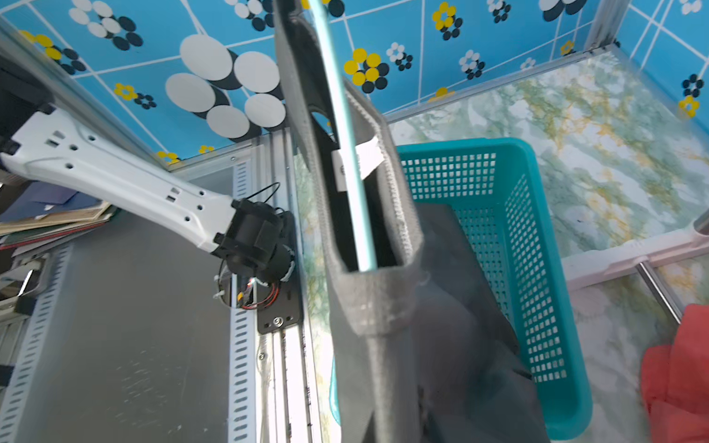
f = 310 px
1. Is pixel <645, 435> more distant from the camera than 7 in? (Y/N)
Y
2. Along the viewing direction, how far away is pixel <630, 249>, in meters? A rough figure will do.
I'd say 0.39 m.
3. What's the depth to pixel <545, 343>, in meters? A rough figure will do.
The camera is 0.34 m from pixel <545, 343>.
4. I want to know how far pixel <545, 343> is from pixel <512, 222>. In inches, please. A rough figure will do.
Close to 7 in.
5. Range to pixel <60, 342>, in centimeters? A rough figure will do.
The camera is 58 cm from pixel <60, 342>.
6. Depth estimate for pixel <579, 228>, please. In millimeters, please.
Somewhere near 450 mm.
